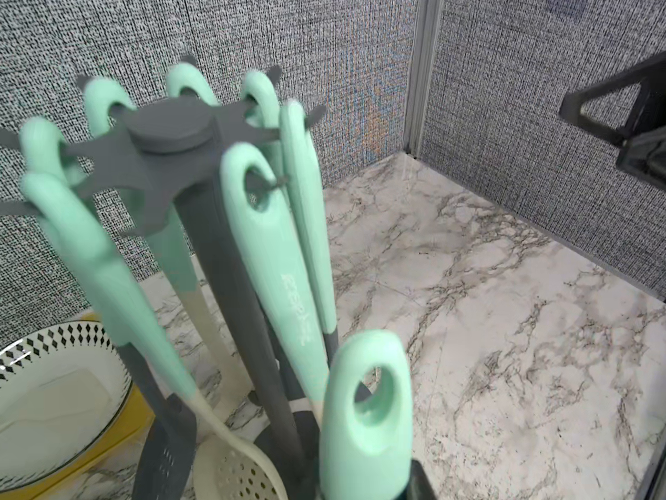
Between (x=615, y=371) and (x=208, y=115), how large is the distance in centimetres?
61.7

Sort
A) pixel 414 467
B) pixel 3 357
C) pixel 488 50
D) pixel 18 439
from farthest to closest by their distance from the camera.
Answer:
pixel 488 50 > pixel 3 357 > pixel 18 439 > pixel 414 467

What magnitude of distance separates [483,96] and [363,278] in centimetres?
46.8

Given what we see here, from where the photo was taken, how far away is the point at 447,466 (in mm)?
402

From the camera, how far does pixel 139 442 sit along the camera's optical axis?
1.418ft

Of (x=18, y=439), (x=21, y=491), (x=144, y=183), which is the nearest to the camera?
(x=144, y=183)

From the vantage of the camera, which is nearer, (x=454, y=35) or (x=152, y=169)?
(x=152, y=169)

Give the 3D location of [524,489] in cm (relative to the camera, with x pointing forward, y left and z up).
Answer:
(38.1, -22.6, -26.4)

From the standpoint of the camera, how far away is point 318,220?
147mm

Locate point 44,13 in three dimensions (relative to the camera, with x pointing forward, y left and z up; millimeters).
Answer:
(442, 322, 247)

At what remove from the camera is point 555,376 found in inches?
18.80

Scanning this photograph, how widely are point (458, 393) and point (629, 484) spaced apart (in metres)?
0.21

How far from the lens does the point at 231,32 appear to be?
56.7 cm

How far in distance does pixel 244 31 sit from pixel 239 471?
0.57 m

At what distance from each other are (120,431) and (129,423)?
12mm

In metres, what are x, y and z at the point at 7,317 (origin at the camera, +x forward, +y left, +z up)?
(0.548, 0.475, -0.094)

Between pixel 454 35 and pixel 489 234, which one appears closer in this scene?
pixel 489 234

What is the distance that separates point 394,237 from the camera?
682mm

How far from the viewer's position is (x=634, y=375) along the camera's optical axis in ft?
1.56

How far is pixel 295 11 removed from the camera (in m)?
0.61

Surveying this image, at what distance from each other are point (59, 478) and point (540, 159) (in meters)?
0.90

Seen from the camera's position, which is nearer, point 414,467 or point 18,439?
point 414,467

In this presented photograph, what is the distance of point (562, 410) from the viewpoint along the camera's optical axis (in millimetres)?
444
